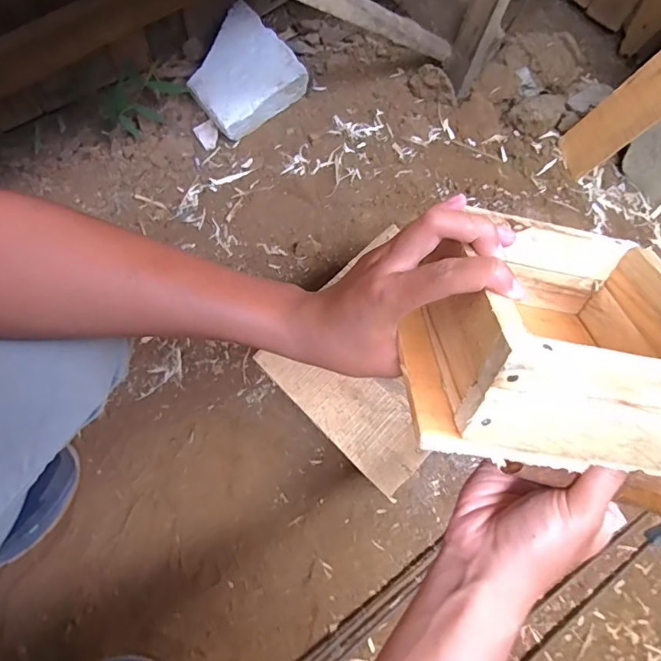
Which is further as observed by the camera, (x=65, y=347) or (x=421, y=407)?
(x=65, y=347)

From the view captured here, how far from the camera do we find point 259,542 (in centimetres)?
62.8

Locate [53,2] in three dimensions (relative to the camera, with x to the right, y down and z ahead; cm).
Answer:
(-39.7, -46.8, 60.6)

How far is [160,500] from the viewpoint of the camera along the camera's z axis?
619 mm

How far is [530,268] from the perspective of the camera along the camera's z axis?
0.349 metres

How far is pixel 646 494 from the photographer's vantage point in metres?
0.358

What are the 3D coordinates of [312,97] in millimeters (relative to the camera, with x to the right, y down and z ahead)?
(-39, -480, 920)

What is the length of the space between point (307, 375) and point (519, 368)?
1.270 feet

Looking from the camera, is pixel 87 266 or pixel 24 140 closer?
pixel 87 266

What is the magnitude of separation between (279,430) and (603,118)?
75.6 cm

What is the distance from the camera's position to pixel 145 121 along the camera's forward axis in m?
0.856

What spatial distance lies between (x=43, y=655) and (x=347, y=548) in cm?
36.7

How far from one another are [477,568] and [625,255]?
236 millimetres

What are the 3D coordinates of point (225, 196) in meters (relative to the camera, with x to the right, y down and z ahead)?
(-0.193, -0.245, 0.823)

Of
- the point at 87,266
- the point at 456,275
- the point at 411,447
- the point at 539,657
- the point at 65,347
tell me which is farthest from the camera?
the point at 539,657

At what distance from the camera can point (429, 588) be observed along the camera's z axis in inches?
12.87

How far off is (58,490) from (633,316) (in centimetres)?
65.1

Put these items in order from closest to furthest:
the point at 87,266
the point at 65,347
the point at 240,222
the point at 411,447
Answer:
the point at 87,266
the point at 65,347
the point at 411,447
the point at 240,222

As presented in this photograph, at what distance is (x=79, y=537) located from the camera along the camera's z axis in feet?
1.972

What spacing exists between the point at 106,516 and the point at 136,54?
806 millimetres

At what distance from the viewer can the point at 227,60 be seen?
84.2cm

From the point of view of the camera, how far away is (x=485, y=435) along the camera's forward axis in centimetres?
25.8

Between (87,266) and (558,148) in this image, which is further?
(558,148)
